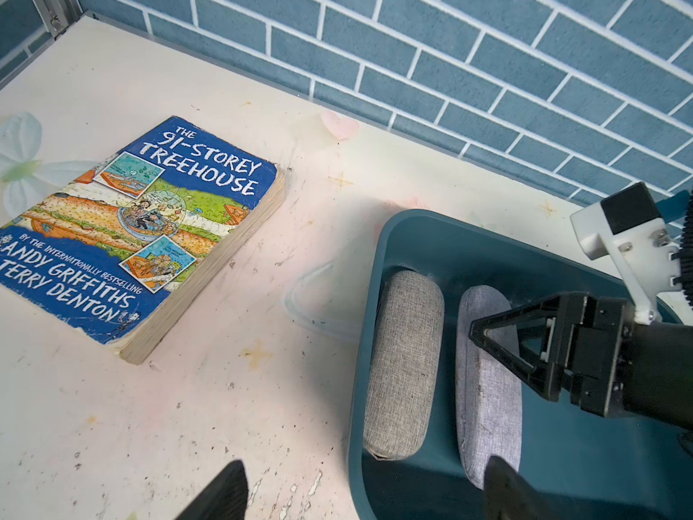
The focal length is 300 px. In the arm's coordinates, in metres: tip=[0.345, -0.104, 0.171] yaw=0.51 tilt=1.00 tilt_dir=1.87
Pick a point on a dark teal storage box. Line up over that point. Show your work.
Dark teal storage box: at (614, 474)
Spot straight below the gripper: (298, 462)
Offset right in the picture: about 0.312 m
Offset up in the picture: about -0.010 m
Picture right, in the arm's axes = (cos(yaw), sin(yaw)) = (cos(0.51), sin(0.51)) = (0.873, 0.488)
Picture up, in the arm's axes = (-sin(yaw), cos(yaw)) = (-0.488, 0.873)
Move = offset right * picture right + offset up * picture up = 0.312 * (0.873, 0.488) + (-0.010) * (-0.488, 0.873) = (0.277, 0.144) m
New position = tip + move = (0.345, -0.104) + (0.277, 0.144) = (0.622, 0.040) m
Length of the move = sqrt(0.277^2 + 0.144^2) = 0.312 m
Lined up already (within 0.02 m)? 0.312 >= 0.02, so no
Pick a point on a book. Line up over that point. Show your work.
Book: at (112, 254)
Spot straight below the gripper: (298, 462)
Offset right in the picture: about -0.157 m
Offset up in the picture: about 0.129 m
Picture right, in the arm's axes = (cos(yaw), sin(yaw)) = (cos(0.51), sin(0.51)) = (0.873, 0.488)
Picture up, in the arm's axes = (-sin(yaw), cos(yaw)) = (-0.488, 0.873)
Move = offset right * picture right + offset up * picture up = -0.157 * (0.873, 0.488) + 0.129 * (-0.488, 0.873) = (-0.200, 0.036) m
New position = tip + move = (0.345, -0.104) + (-0.200, 0.036) = (0.145, -0.068) m
Length of the move = sqrt((-0.200)^2 + 0.036^2) = 0.203 m
Lined up already (within 0.02 m)? 0.203 >= 0.02, so no
